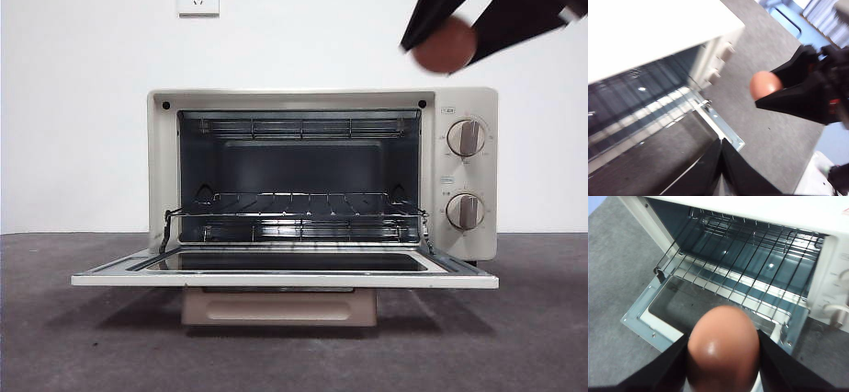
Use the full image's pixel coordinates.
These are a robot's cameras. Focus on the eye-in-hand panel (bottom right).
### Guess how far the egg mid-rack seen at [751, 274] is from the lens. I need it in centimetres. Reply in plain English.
The camera is separated from the egg mid-rack seen at [751, 274] by 35.7 centimetres.

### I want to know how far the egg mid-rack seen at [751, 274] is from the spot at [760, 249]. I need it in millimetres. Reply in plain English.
A straight line from the egg mid-rack seen at [751, 274] to the spot at [760, 249] would be 58 millimetres long.

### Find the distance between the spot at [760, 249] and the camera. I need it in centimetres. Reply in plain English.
Along the camera's viewing axis, the spot at [760, 249] is 37.4 centimetres out.

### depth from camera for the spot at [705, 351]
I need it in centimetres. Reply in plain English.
The camera is separated from the spot at [705, 351] by 9.5 centimetres.

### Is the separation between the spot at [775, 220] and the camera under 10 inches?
yes

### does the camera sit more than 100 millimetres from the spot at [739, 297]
yes

